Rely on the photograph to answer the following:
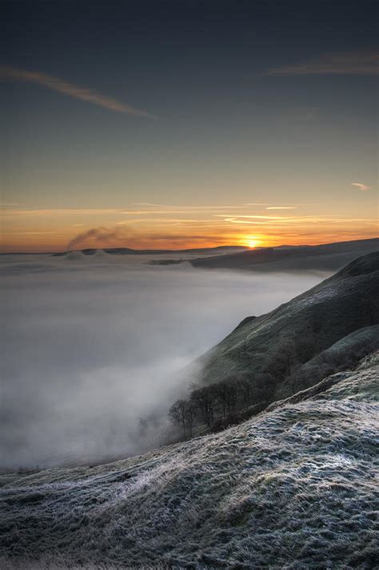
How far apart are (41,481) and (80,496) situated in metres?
26.8

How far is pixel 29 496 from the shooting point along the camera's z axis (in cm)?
2289

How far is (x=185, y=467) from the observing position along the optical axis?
705 inches

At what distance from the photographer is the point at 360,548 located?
1039 centimetres

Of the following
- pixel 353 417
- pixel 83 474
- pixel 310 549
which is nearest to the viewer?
pixel 310 549

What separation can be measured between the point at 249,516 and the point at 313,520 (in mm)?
2271

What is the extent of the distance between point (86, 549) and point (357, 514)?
1066 cm

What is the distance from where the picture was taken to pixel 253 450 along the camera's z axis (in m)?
17.9

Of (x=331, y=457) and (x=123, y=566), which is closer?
(x=123, y=566)

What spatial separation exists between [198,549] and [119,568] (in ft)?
8.98

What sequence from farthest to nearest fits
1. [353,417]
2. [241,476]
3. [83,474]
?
[83,474]
[353,417]
[241,476]

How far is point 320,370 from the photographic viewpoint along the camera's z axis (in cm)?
7912

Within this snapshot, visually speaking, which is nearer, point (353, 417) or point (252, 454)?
point (252, 454)

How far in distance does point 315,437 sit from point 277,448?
7.90ft

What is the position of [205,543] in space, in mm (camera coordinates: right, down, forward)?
(561, 8851, 12008)

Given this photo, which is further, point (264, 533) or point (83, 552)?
point (83, 552)

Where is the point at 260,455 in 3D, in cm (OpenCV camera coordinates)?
(347, 837, 1720)

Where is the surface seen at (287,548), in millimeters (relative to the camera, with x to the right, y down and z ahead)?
(3033, 8184, 10867)

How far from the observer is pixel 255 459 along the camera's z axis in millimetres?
16906

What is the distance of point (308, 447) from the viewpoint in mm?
17750

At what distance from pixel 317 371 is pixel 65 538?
72356 millimetres

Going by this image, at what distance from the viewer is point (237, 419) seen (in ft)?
202

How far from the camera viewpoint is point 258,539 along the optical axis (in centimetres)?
1145
